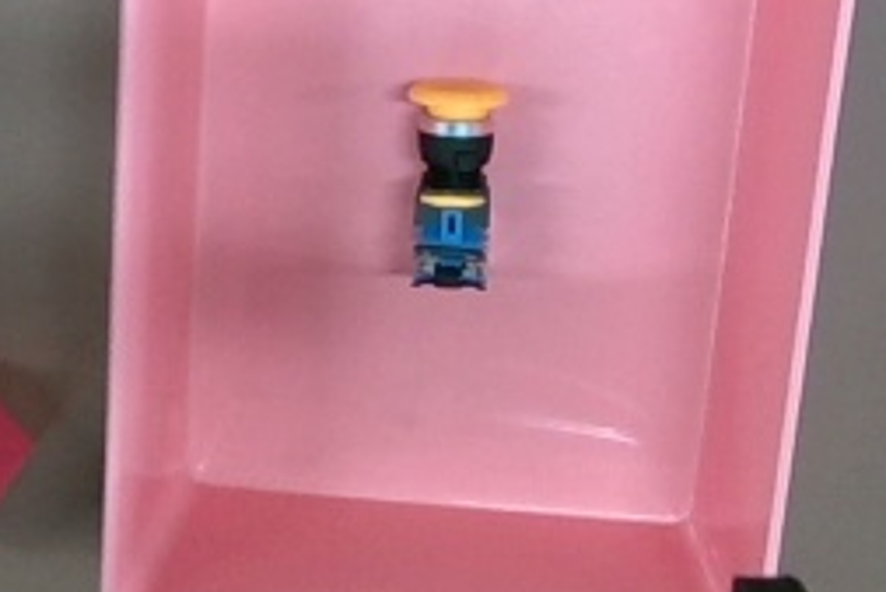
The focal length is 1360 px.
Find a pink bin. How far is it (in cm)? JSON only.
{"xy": [527, 471], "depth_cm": 58.1}
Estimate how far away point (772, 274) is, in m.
0.496
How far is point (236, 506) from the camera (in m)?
0.571
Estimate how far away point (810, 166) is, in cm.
46.5
